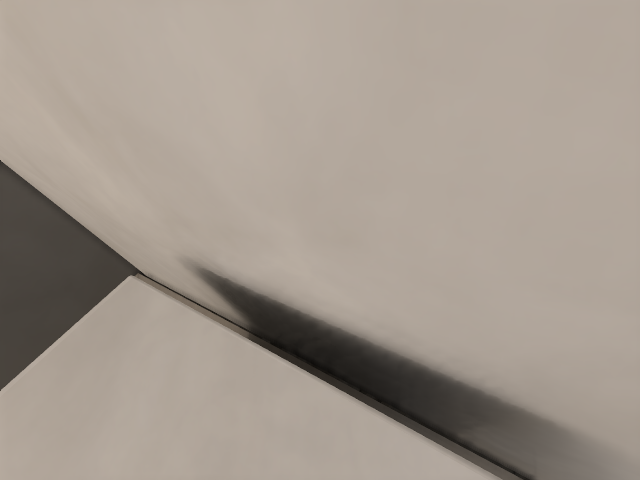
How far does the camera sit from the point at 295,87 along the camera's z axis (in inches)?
7.66

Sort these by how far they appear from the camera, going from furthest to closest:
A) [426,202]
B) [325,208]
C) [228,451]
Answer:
[228,451] > [325,208] > [426,202]

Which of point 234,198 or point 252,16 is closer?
point 252,16

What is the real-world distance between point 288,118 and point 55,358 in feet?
2.612

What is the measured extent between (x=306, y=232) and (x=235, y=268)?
14.25 inches

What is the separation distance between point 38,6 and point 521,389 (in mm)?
839

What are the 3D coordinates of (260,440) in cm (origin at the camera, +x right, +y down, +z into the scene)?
(-10.2, 34.5, 40.3)

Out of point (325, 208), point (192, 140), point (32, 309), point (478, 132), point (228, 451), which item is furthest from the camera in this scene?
point (32, 309)

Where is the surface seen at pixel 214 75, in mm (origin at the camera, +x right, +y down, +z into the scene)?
(-100, -156, 222)

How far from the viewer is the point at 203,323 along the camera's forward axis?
0.564 metres

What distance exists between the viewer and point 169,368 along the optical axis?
505 millimetres

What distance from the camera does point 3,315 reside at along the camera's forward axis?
46.67 inches

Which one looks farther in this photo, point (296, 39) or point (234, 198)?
point (234, 198)

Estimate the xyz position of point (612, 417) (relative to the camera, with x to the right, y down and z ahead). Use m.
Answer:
(0.414, 0.251, 0.331)

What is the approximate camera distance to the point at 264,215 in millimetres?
364

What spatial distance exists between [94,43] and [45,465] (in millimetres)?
692

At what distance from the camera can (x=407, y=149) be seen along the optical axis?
0.190m

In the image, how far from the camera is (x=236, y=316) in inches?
47.86

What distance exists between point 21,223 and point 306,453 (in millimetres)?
1708

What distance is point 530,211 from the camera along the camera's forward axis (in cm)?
18.1

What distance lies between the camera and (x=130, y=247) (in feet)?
3.817

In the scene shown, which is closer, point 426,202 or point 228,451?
point 426,202

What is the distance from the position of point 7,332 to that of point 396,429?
193.8 centimetres
